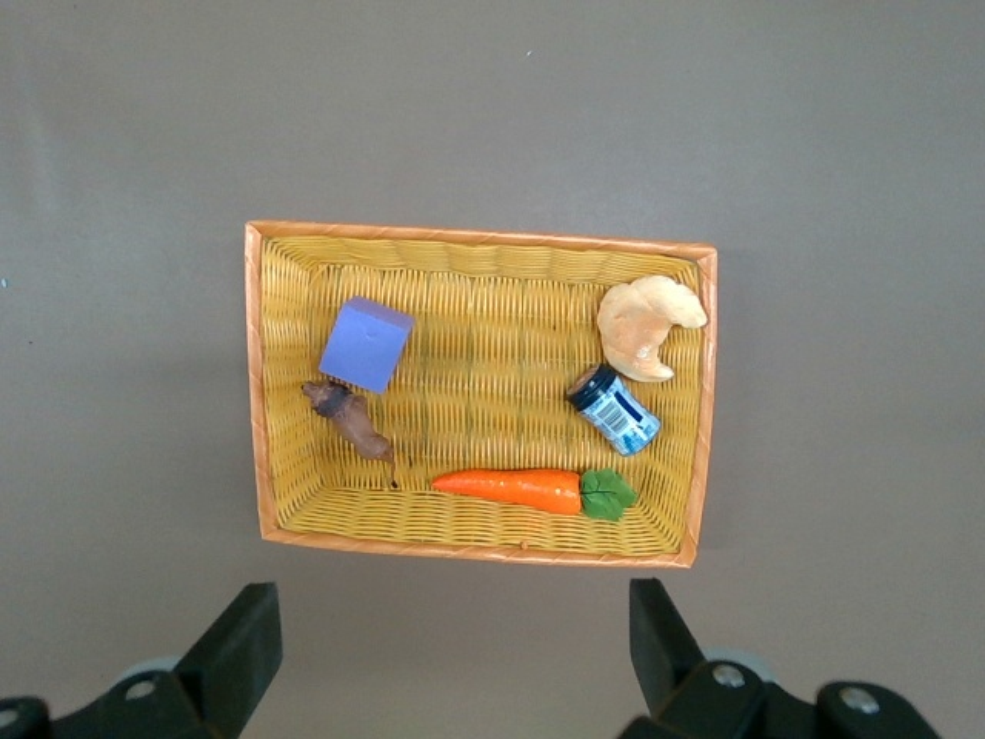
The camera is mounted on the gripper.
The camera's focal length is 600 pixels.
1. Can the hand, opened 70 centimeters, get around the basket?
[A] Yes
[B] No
A
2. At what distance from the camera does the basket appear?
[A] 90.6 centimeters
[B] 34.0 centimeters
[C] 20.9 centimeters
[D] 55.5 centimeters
D
